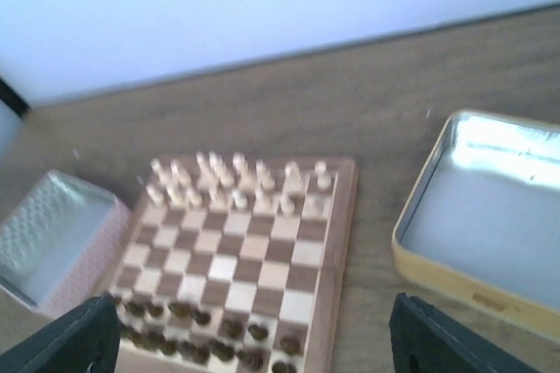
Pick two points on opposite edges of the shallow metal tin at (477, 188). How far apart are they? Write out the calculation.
Actual span ≈ 19.7 cm
Edge pixels: (477, 111), (477, 307)
Span in the image = 307 - 111 = 196 px
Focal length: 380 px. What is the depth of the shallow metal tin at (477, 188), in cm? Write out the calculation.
Distance from the camera = focal length · actual span / span in the image = 380 · 19.7 / 196 = 38.2 cm
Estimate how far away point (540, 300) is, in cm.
33.2
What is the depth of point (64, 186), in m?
0.620
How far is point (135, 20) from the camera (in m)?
0.676
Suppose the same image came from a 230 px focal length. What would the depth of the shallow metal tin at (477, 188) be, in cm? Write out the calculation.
Distance from the camera = focal length · actual span / span in the image = 230 · 19.7 / 196 = 23.1 cm
